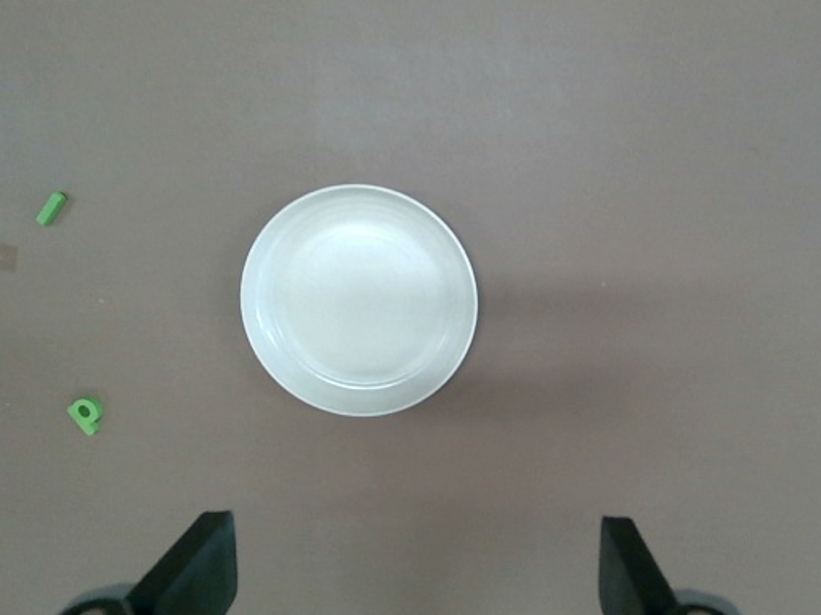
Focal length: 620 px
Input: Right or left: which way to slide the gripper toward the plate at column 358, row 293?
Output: Left
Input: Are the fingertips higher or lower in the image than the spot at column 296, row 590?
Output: Higher
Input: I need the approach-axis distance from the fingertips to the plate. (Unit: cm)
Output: Roughly 38.0 cm
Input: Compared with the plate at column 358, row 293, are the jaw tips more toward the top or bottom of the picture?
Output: Bottom
